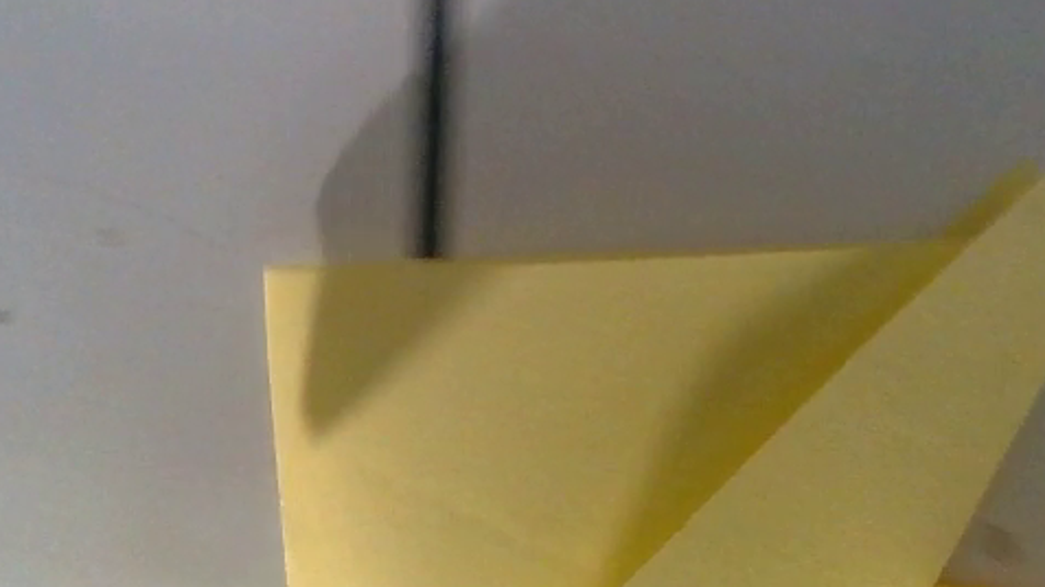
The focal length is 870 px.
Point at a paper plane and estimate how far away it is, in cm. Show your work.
Location: (629, 445)
Opposite edges: (285, 569), (985, 494)
Apparent span = √((985 - 285)² + (569 - 494)²) = 704 px
Physical span ≈ 7.7 cm
Depth = focal length · physical span / apparent span = 870 · 7.7 / 704 = 9.5 cm
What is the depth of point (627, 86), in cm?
9.0
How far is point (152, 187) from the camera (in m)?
0.101
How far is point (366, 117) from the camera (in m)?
0.096
